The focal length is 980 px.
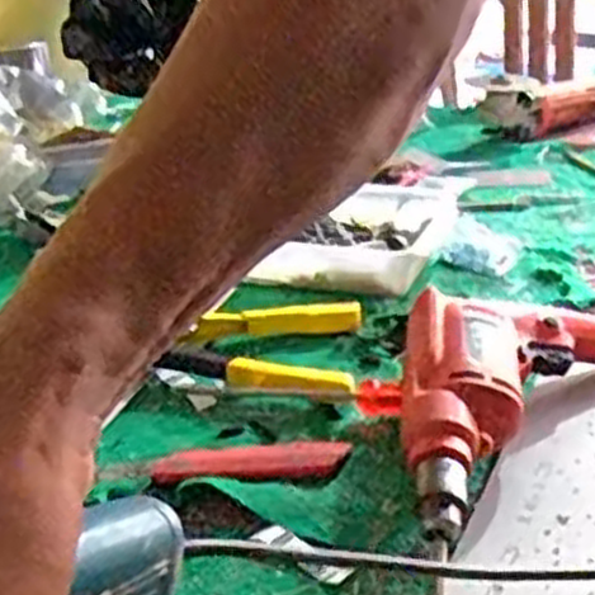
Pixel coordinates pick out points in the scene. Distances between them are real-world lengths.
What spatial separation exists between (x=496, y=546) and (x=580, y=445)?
4.68 inches

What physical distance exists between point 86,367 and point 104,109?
138.0 centimetres

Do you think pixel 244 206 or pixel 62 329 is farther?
pixel 244 206

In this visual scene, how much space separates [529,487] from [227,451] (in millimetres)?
205

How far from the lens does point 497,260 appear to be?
3.129ft

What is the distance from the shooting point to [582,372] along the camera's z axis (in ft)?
2.374

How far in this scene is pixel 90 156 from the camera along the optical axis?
52.99 inches

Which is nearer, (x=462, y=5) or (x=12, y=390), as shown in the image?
(x=12, y=390)

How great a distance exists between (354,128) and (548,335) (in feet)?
1.424

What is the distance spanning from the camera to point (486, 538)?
588 millimetres

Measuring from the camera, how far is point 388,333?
2.709 feet

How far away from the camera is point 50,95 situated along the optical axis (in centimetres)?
158.1

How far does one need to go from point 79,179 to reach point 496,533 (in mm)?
847

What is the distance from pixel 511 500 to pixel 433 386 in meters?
0.087

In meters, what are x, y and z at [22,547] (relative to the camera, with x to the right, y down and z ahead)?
(-0.071, 0.064, 0.248)

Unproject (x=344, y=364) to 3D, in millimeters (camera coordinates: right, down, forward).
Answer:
(38, 55, 805)

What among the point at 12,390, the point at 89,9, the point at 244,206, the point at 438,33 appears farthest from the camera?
the point at 89,9

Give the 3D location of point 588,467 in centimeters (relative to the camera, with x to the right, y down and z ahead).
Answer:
(18.9, 11.1, 64.0)

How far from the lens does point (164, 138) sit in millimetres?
303

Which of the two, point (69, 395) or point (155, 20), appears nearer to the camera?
point (69, 395)

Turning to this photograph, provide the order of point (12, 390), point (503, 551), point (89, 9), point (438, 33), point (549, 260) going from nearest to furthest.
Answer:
point (12, 390) → point (438, 33) → point (503, 551) → point (549, 260) → point (89, 9)

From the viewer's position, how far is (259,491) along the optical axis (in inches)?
25.32

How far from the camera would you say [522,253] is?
97.6cm
